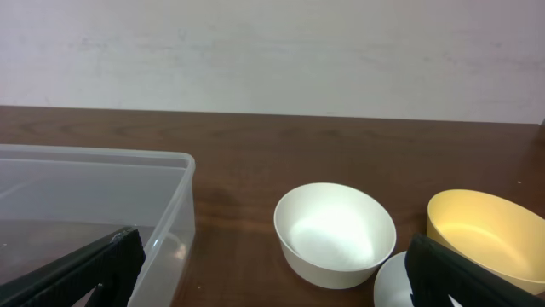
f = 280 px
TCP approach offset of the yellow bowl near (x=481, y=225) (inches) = 7
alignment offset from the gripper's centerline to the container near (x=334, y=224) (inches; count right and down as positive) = (3, 6)
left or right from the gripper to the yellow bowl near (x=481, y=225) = right
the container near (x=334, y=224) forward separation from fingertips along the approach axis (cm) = 19
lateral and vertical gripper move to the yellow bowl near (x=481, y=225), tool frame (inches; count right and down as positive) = (10, 6)
